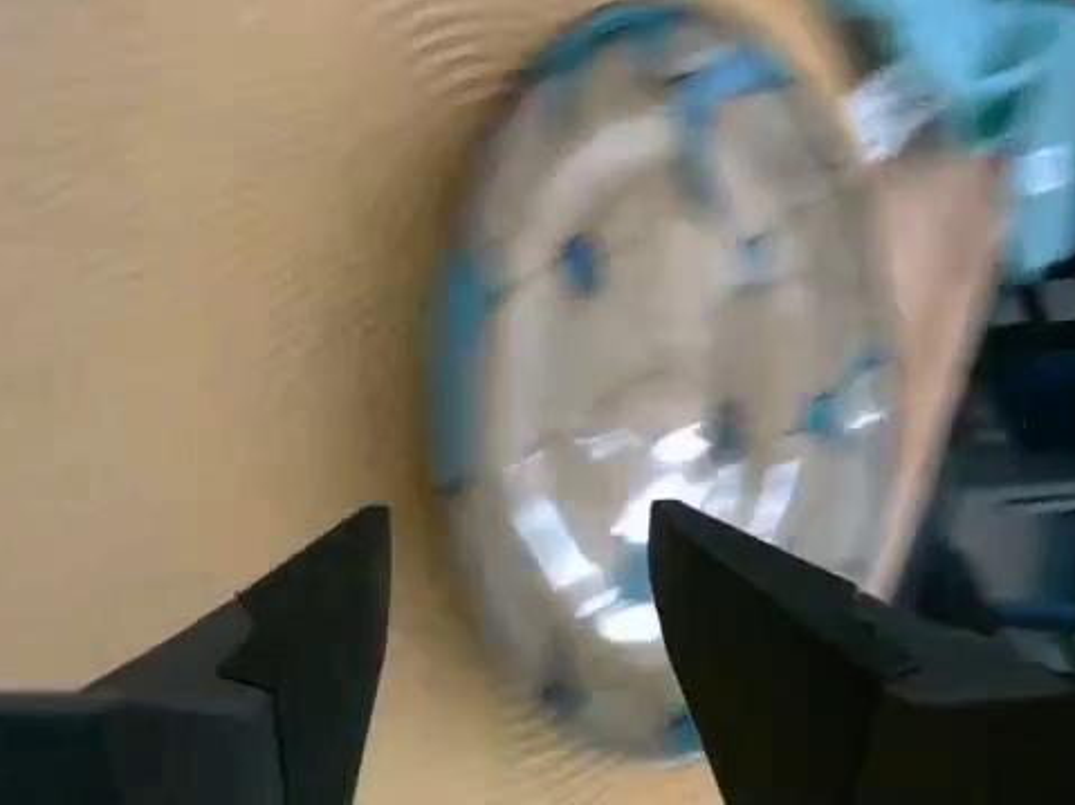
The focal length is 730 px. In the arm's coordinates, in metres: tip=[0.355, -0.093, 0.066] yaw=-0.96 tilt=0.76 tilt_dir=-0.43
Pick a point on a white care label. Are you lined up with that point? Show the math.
White care label: at (894, 102)
Spot straight below the gripper: (305, 496)
Offset right in the image ≈ 0.291 m
Offset up in the image ≈ 0.163 m
Image right, in the arm's axes = (cos(yaw), sin(yaw)) = (cos(-0.96), sin(-0.96)) = (0.574, -0.819)
Image up, in the arm's axes = (-sin(yaw), cos(yaw)) = (0.819, 0.574)
Move = offset right × image right + offset up × image up = 0.291 × (0.574, -0.819) + 0.163 × (0.819, 0.574) = (0.301, -0.145) m
Goal = tip + move = (0.355, -0.093) + (0.301, -0.145) = (0.656, -0.238) m
Length of the move = √(0.301² + (-0.145)²) = 0.334 m
Lined up (within 0.02 m)? 0.334 ≥ 0.02, so no
